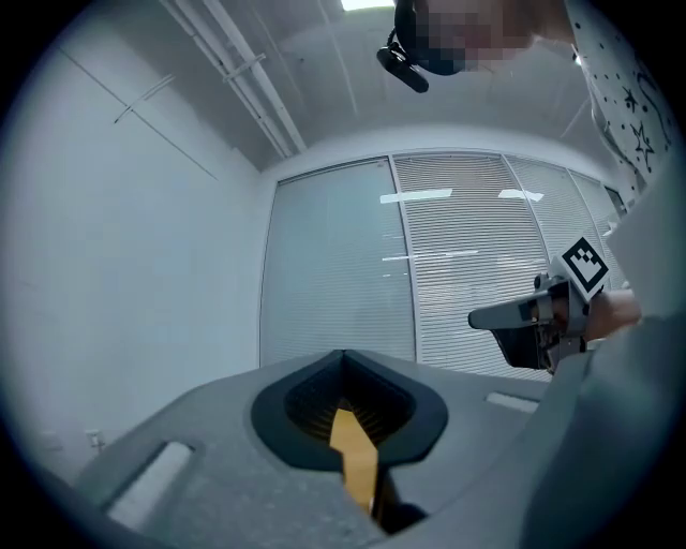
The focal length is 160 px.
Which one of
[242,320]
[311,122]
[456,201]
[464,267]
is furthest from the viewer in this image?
[311,122]

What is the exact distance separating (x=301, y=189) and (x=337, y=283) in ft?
3.113

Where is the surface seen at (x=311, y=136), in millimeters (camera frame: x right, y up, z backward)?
(-368, 1596, -1556)

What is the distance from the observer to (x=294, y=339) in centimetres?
102.3

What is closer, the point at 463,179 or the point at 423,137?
the point at 463,179

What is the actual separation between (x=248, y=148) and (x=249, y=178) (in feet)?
1.333

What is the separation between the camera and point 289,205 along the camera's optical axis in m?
1.335

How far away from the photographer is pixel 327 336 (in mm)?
977

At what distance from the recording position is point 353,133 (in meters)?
1.401

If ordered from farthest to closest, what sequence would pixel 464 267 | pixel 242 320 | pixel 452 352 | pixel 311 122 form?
pixel 311 122
pixel 242 320
pixel 464 267
pixel 452 352

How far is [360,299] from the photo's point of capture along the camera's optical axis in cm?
98.5

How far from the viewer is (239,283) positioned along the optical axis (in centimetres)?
119.2

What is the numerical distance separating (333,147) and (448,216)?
4.194ft

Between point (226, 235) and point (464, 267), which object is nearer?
point (464, 267)

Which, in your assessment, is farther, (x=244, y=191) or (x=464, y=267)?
(x=244, y=191)

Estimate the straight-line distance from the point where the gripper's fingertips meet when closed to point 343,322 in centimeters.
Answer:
90.3

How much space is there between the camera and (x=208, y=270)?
0.956 meters

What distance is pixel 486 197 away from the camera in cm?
92.5

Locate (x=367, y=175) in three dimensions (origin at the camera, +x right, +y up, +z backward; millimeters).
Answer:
(205, 806, -1220)

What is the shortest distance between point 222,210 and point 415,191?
154.3 cm

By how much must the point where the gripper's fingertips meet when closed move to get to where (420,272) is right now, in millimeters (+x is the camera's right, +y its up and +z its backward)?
(474, 45, -825)

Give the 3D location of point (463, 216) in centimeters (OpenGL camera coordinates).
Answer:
(85.2, 39.2, -94.4)

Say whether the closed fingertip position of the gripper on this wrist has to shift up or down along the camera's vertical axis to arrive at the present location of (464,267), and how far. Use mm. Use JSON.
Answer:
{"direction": "up", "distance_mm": 79}

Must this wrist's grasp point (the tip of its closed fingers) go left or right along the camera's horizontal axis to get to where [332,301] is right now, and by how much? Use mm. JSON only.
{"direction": "left", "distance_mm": 71}

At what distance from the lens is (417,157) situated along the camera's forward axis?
45.37 inches

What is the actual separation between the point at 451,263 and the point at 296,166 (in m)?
1.645

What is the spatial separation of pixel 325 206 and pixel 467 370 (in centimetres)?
150.8
